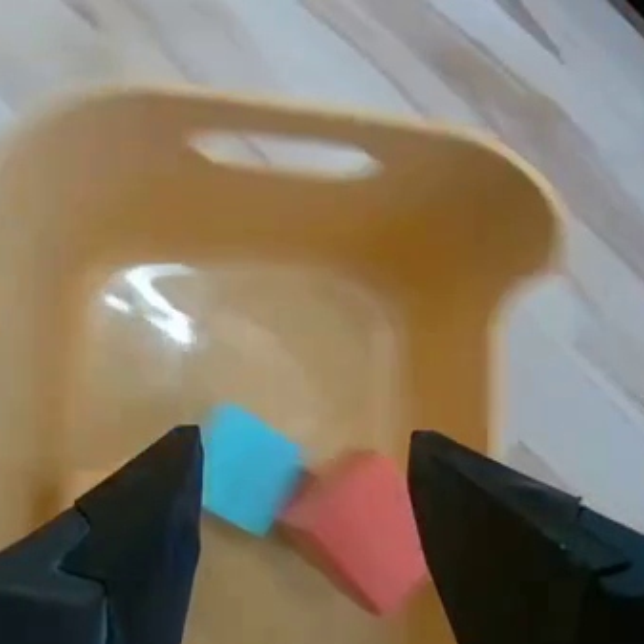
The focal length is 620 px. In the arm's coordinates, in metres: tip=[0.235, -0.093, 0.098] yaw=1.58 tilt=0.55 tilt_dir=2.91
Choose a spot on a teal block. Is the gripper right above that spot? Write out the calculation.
Teal block: pixel (247, 465)
Going straight down, the gripper lands at: (252, 454)
Offset right in the image ≈ -0.002 m
Offset up in the image ≈ -0.003 m
Image right, in the arm's axes = (cos(yaw), sin(yaw)) = (cos(1.58), sin(1.58)) = (-0.009, 1.000)
Image up, in the arm's axes = (-sin(yaw), cos(yaw)) = (-1.000, -0.009)
Move = offset right × image right + offset up × image up = -0.002 × (-0.009, 1.000) + (-0.003) × (-1.000, -0.009) = (0.003, -0.002) m
New position = tip + move = (0.235, -0.093) + (0.003, -0.002) = (0.238, -0.095) m
Length of the move = √(0.003² + (-0.002)²) = 0.004 m
Lined up (within 0.02 m)? 0.004 < 0.02, so yes
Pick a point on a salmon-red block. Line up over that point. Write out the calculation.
Salmon-red block: pixel (364, 524)
Going straight down, the gripper lands at: (252, 454)
Offset right in the image ≈ 0.025 m
Offset up in the image ≈ -0.017 m
Image right, in the arm's axes = (cos(yaw), sin(yaw)) = (cos(1.58), sin(1.58)) = (-0.009, 1.000)
Image up, in the arm's axes = (-sin(yaw), cos(yaw)) = (-1.000, -0.009)
Move = offset right × image right + offset up × image up = 0.025 × (-0.009, 1.000) + (-0.017) × (-1.000, -0.009) = (0.017, 0.025) m
New position = tip + move = (0.235, -0.093) + (0.017, 0.025) = (0.252, -0.068) m
Length of the move = √(0.017² + 0.025²) = 0.030 m
Lined up before moving (within 0.02 m)? 0.030 ≥ 0.02, so no
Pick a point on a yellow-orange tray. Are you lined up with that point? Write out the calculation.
Yellow-orange tray: pixel (281, 115)
Going straight down, the gripper lands at: (252, 454)
Offset right in the image ≈ -0.001 m
Offset up in the image ≈ 0.079 m
Image right, in the arm's axes = (cos(yaw), sin(yaw)) = (cos(1.58), sin(1.58)) = (-0.009, 1.000)
Image up, in the arm's axes = (-sin(yaw), cos(yaw)) = (-1.000, -0.009)
Move = offset right × image right + offset up × image up = -0.001 × (-0.009, 1.000) + 0.079 × (-1.000, -0.009) = (-0.079, -0.002) m
New position = tip + move = (0.235, -0.093) + (-0.079, -0.002) = (0.156, -0.095) m
Length of the move = √((-0.079)² + (-0.002)²) = 0.079 m
Lined up (within 0.02 m)? 0.079 ≥ 0.02, so no
